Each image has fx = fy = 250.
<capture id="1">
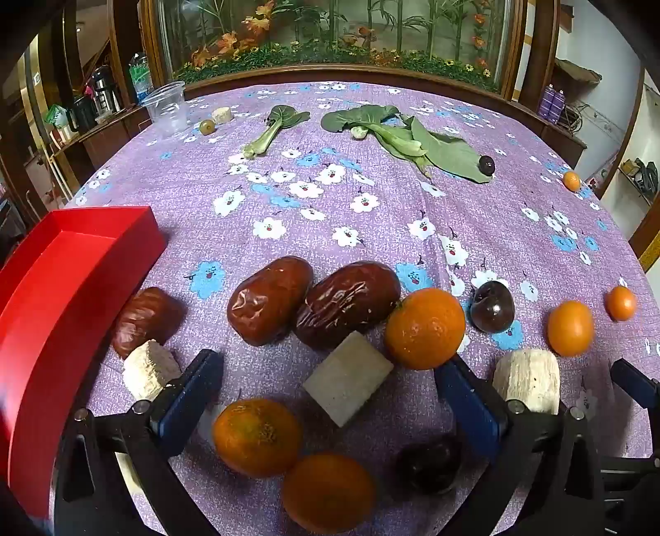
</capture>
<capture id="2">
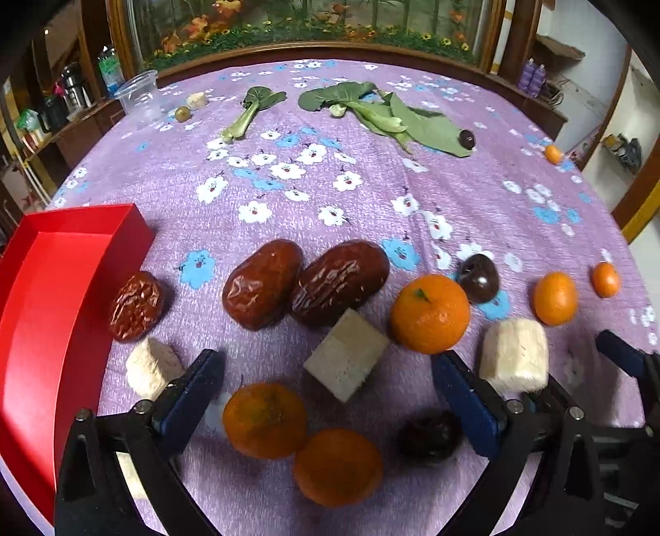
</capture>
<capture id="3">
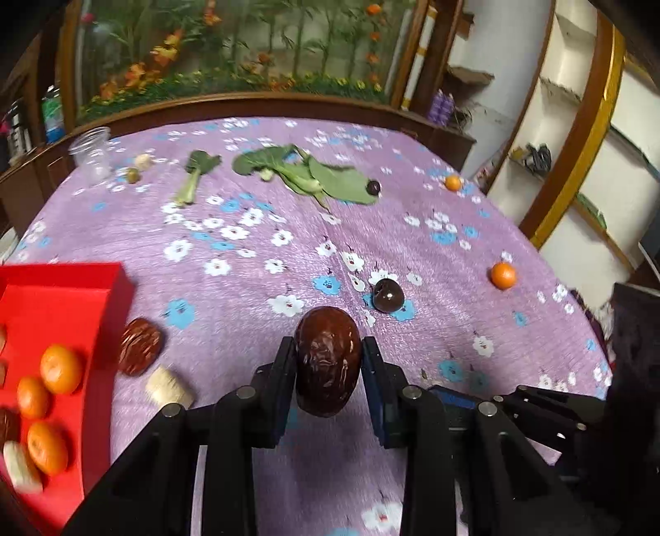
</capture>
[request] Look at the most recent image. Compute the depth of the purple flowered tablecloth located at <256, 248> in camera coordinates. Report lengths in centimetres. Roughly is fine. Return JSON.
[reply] {"estimate_cm": 23}
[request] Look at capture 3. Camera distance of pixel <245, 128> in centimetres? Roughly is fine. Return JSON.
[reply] {"estimate_cm": 46}
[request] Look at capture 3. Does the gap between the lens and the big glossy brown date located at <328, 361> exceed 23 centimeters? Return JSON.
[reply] {"estimate": false}
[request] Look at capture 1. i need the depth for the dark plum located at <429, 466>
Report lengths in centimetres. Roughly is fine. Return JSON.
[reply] {"estimate_cm": 7}
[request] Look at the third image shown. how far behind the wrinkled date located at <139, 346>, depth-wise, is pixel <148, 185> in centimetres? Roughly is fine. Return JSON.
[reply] {"estimate_cm": 15}
